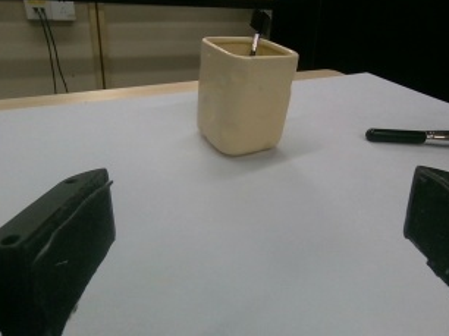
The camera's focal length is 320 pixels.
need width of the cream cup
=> 9.8 cm
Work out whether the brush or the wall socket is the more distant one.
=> The wall socket
